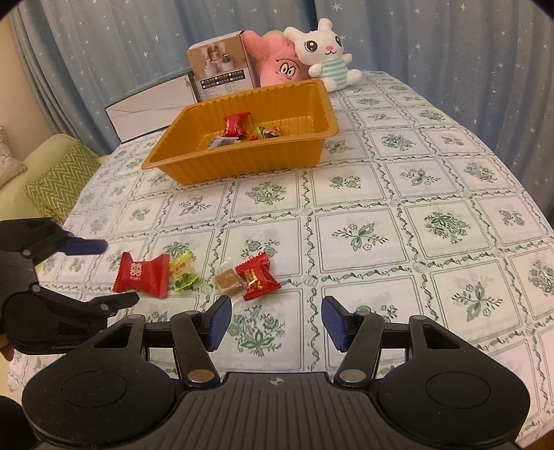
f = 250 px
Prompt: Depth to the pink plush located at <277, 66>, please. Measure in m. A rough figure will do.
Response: Roughly 0.50 m.

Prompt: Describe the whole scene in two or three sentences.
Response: Several small wrapped items, some red and some yellowish, lie on a pale patterned surface in front of a black gripper. Behind them is an open orange-brown box with a few more items inside. Plush toys, other boxes and a grey curtain are in the background.

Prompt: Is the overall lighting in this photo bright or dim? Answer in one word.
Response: Bright

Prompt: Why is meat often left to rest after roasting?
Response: Resting helps the meat hold on to its juices when it is sliced.

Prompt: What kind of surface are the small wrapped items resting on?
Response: A white floral-patterned cloth

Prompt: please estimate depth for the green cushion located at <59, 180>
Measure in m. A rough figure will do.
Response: Around 0.88 m.

